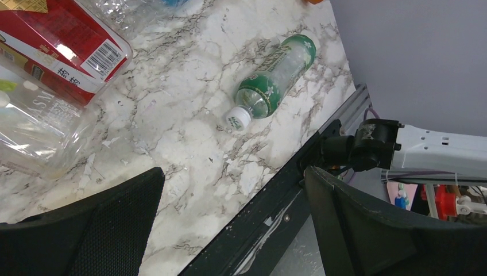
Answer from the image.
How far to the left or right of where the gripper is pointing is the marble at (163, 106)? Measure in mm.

The sideways correction needed to align the end effector with the marble at (163, 106) is 91 mm to the left.

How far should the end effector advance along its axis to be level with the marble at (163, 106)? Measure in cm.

Depth-wise, along the approach, the marble at (163, 106) lies in front of the fingers by 14 cm.

